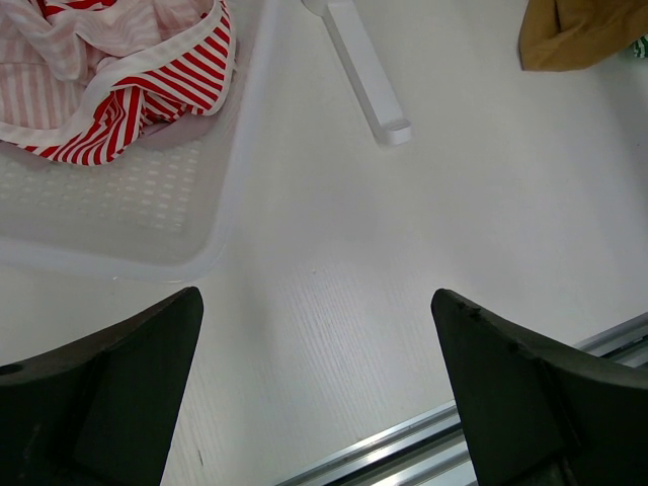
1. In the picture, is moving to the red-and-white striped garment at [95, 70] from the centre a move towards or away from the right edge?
away from
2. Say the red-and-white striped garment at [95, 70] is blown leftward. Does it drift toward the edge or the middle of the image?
the edge
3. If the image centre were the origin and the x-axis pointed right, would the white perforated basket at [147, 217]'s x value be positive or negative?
negative
